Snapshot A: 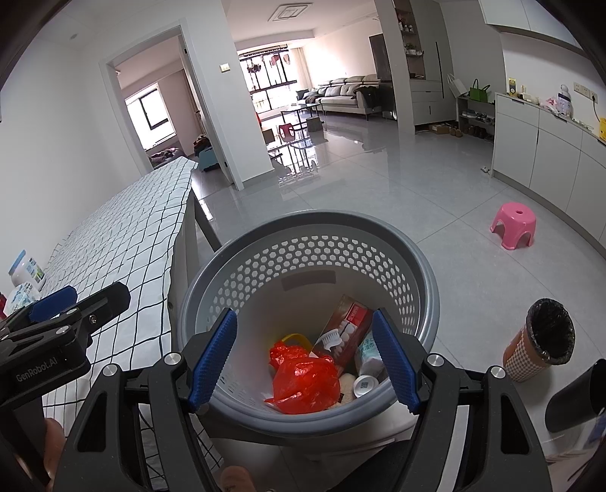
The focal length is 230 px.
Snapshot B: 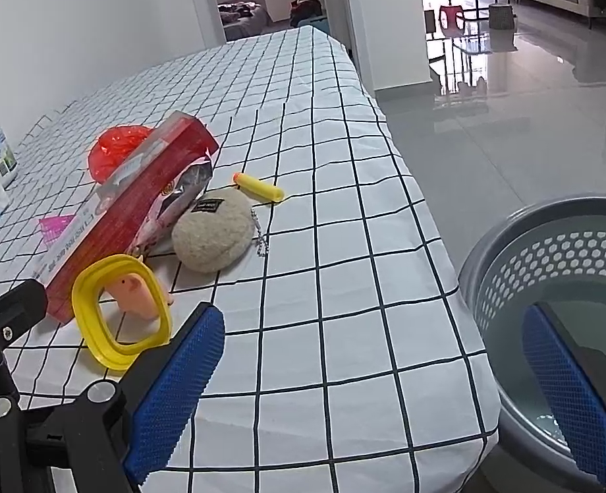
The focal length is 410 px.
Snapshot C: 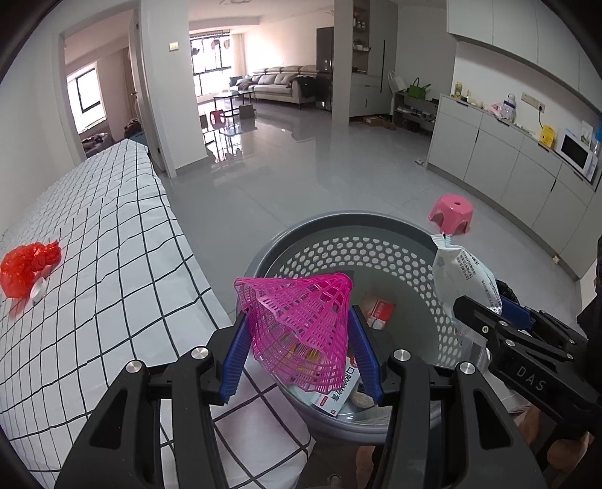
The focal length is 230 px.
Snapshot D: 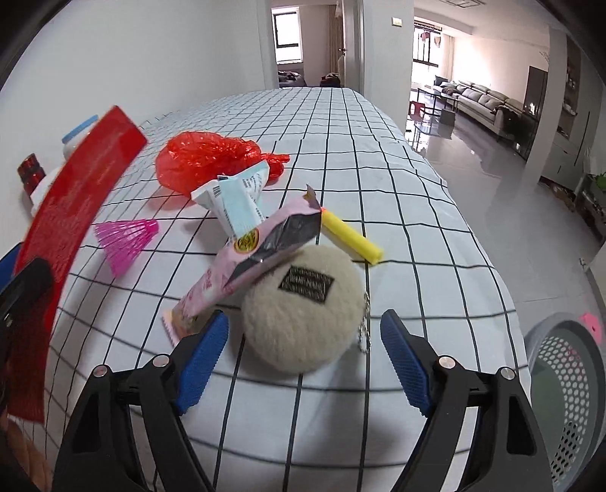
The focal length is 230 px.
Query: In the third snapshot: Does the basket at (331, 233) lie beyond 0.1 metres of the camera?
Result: Yep.
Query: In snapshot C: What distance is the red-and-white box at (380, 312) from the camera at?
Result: From the lens, the red-and-white box at (380, 312) is about 0.323 metres away.
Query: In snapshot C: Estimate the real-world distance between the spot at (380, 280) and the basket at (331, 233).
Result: The actual distance between the spot at (380, 280) and the basket at (331, 233) is close to 0.113 metres.
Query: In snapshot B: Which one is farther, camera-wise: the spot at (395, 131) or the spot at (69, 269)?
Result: Of the spot at (395, 131) and the spot at (69, 269), the more remote from the camera is the spot at (395, 131).
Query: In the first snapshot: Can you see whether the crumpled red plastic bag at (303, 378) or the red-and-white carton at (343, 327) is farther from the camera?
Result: When the crumpled red plastic bag at (303, 378) and the red-and-white carton at (343, 327) are compared by camera distance, the farther is the red-and-white carton.
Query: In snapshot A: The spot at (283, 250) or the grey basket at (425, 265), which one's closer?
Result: Comparing the grey basket at (425, 265) and the spot at (283, 250), the smaller distance from the camera belongs to the grey basket at (425, 265).
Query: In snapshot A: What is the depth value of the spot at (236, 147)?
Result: The distance from the camera to the spot at (236, 147) is 2.064 metres.
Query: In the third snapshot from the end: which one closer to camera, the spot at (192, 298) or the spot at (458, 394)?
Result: Of the two, the spot at (192, 298) and the spot at (458, 394), the one nearest the camera is the spot at (458, 394).
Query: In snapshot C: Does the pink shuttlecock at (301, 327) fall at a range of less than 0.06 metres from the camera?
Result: Nope.
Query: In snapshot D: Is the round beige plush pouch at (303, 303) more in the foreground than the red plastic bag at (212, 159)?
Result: Yep.
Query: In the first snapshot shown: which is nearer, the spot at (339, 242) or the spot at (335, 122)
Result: Of the spot at (339, 242) and the spot at (335, 122), the one in front from the camera's view is the spot at (339, 242).
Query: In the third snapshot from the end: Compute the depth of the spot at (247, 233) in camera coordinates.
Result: The z-distance from the camera to the spot at (247, 233) is 0.303 metres.
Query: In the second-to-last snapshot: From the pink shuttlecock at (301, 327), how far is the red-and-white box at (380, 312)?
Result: The distance separating the pink shuttlecock at (301, 327) and the red-and-white box at (380, 312) is roughly 0.260 metres.
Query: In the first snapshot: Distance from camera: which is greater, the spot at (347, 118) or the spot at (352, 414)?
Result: From the camera's viewpoint, the farther of the spot at (347, 118) and the spot at (352, 414) is the spot at (347, 118).
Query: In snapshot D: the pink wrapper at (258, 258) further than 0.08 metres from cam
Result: Yep.
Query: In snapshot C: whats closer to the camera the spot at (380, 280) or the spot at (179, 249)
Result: In the comparison between the spot at (380, 280) and the spot at (179, 249), the closer to the camera is the spot at (179, 249).
